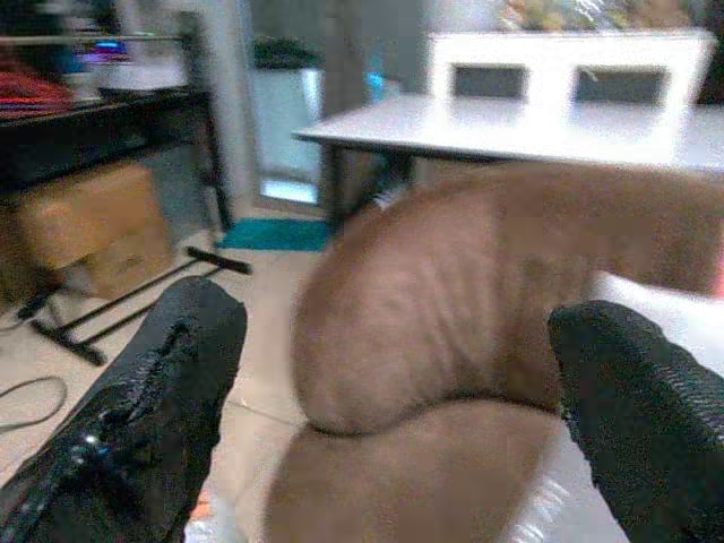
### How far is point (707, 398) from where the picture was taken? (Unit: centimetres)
6.4cm

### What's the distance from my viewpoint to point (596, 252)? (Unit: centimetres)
66.2cm

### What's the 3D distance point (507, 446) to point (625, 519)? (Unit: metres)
0.650m

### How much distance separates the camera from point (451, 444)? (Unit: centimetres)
66.8cm

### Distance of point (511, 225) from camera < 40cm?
no

